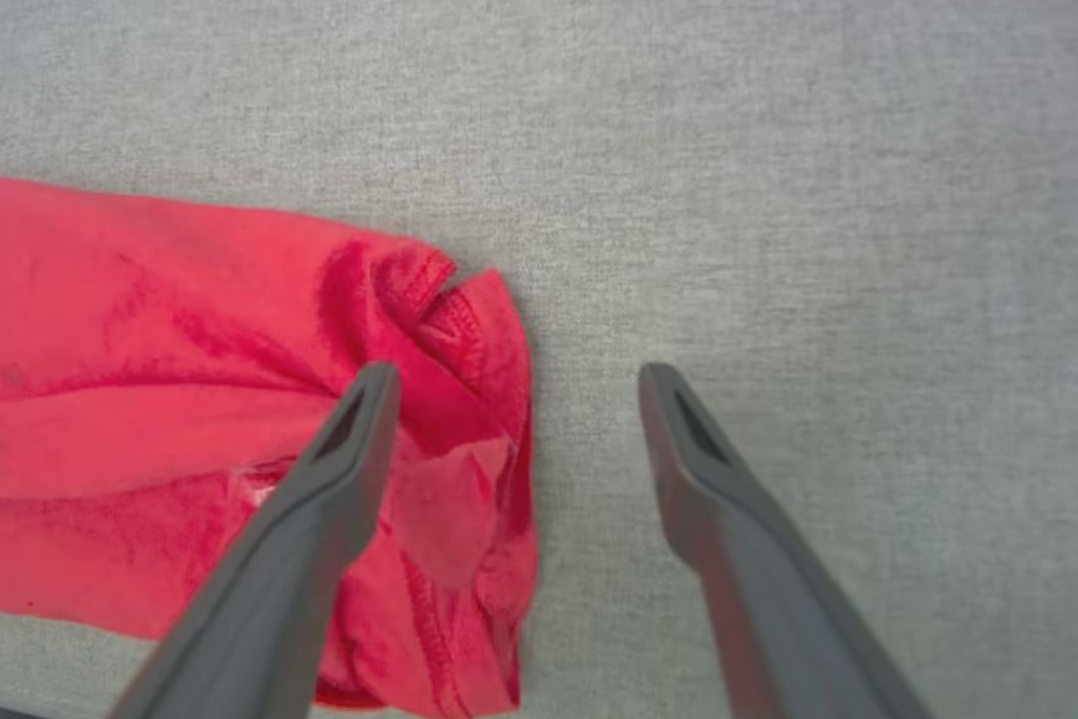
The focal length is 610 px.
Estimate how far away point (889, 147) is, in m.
0.146
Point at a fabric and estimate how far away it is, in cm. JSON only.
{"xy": [859, 156], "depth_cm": 14.7}
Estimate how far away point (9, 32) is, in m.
0.214
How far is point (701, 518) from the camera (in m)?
0.079
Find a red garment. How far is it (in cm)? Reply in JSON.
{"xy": [42, 365], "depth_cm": 17.4}
